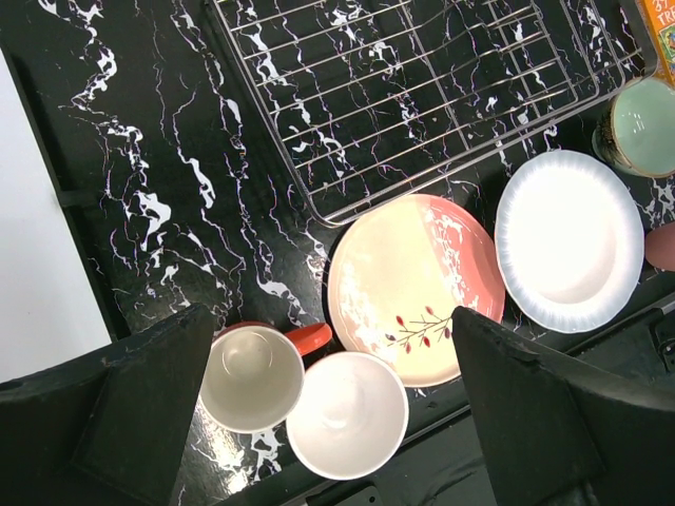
What's the z-distance of the spot at pixel (x=535, y=450) from the camera? (Unit: mm) Leave out the unit.
88
Could you estimate how far the spot at pixel (x=32, y=424) is from the camera? (Unit: mm) Leave out the unit.
59
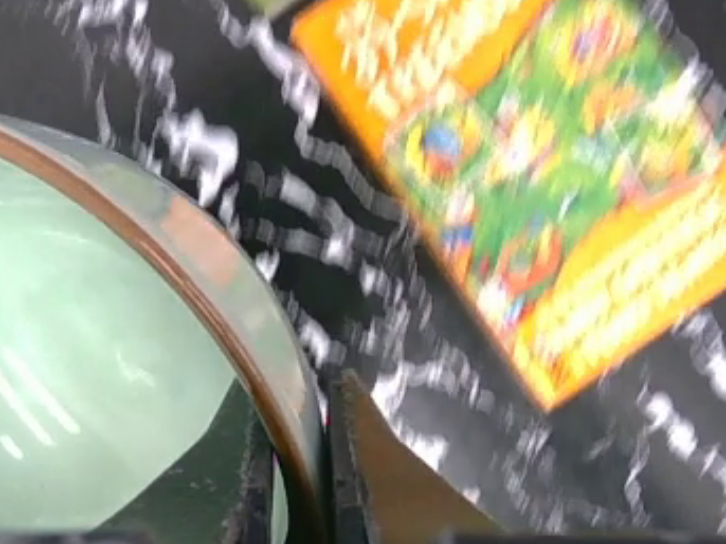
What's the z-distance of the spot at pixel (x=153, y=490) from the camera? (Unit: mm) Leave out the unit.
90
Could you estimate how far the spot at pixel (x=352, y=316) is from the camera? (Unit: mm) Leave out the unit.
372
